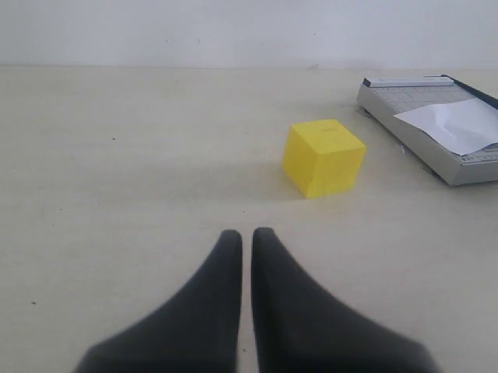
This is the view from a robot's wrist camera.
[INFO] the cube at (323, 158) depth from viewpoint (centimeters): 37.4
